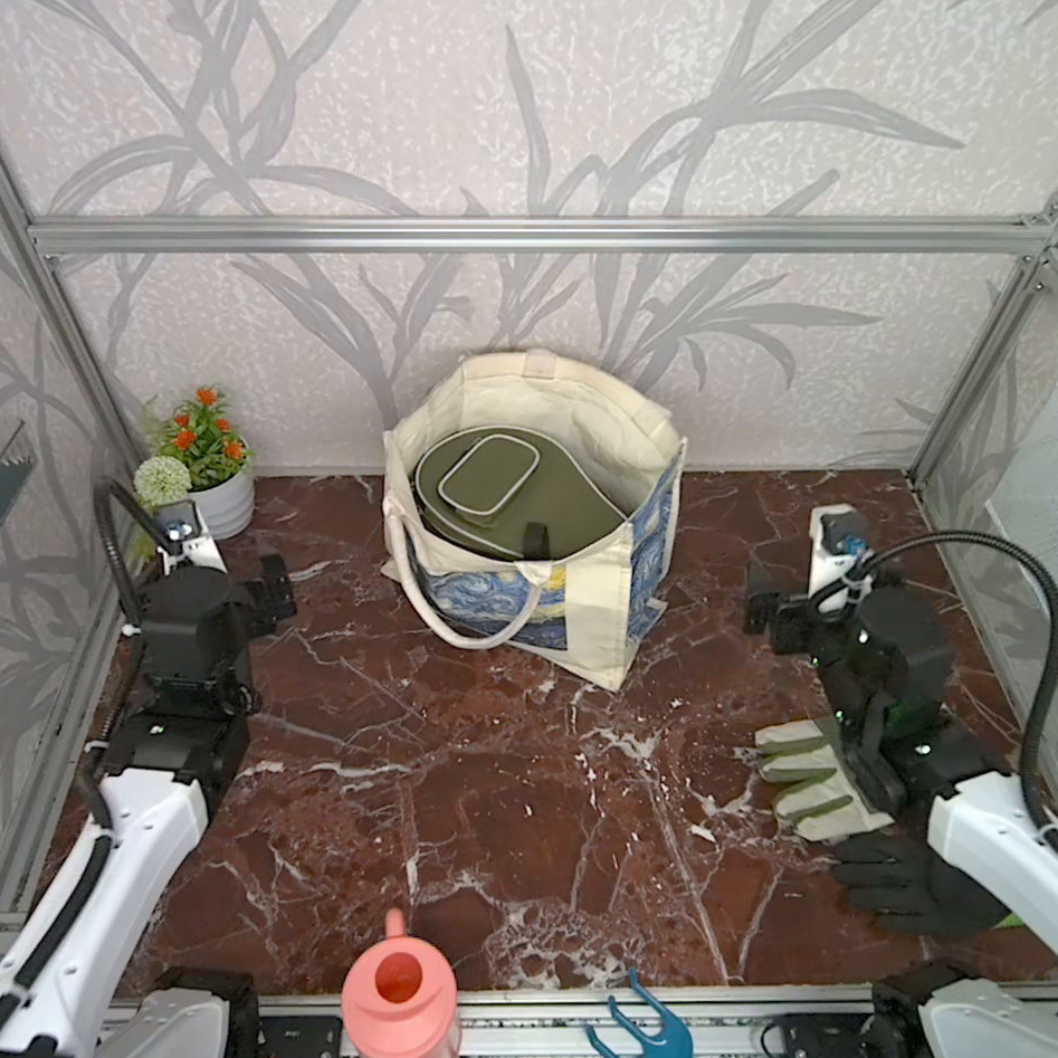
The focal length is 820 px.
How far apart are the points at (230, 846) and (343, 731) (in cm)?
17.1
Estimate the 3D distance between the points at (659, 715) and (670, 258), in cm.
56.0
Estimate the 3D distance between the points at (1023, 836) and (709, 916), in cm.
38.5
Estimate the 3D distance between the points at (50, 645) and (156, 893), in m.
0.65
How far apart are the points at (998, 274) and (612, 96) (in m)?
0.55
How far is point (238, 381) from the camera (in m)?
1.15
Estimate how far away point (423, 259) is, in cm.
101.1
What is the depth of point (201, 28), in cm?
81.4
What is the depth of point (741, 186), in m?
0.95
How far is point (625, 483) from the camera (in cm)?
101.1
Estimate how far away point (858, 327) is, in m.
1.09
